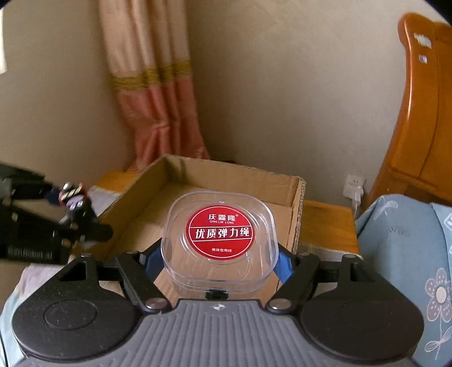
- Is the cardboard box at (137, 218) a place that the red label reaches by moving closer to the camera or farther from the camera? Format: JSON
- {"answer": "farther"}
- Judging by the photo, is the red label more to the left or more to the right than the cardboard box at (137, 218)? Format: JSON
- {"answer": "right"}
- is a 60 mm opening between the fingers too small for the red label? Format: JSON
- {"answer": false}
